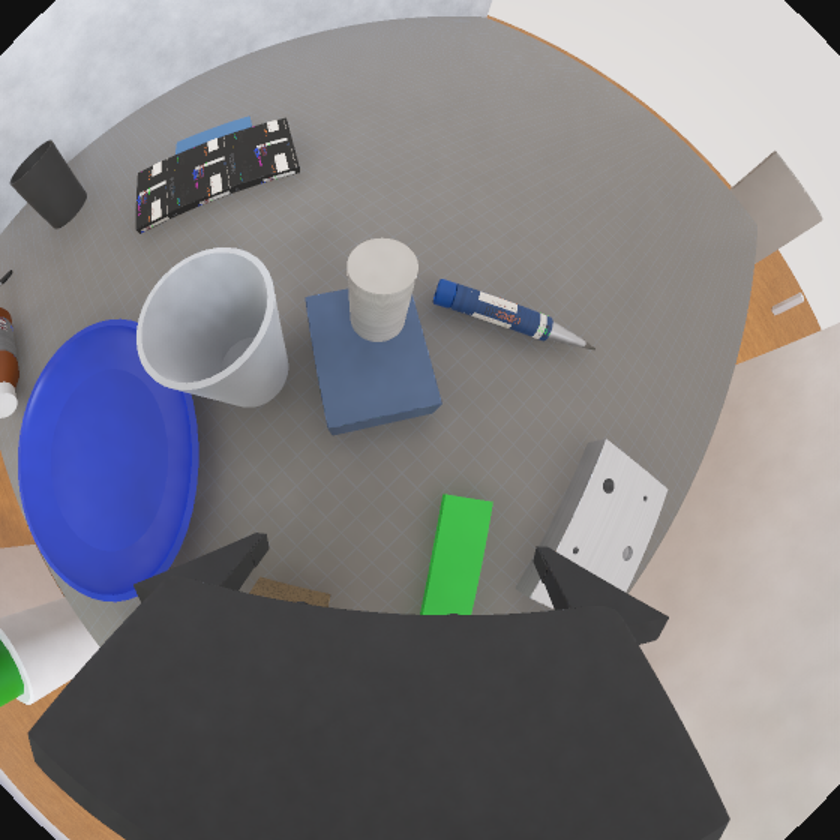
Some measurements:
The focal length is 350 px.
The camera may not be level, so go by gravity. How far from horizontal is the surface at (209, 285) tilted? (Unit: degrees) 82°
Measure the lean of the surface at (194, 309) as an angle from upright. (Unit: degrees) 8°
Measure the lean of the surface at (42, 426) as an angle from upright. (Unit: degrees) 65°
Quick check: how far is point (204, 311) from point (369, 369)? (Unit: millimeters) 98 mm
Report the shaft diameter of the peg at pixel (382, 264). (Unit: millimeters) 31 mm
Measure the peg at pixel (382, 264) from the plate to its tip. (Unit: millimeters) 51 mm
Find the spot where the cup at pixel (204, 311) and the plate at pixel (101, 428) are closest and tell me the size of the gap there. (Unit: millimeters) 12 mm
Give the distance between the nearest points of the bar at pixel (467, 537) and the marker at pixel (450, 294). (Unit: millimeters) 113 mm
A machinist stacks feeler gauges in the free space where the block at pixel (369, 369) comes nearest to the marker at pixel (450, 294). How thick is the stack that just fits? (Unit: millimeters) 17 mm
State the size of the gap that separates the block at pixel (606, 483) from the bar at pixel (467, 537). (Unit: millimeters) 29 mm
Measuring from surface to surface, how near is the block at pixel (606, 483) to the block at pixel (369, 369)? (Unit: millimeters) 104 mm
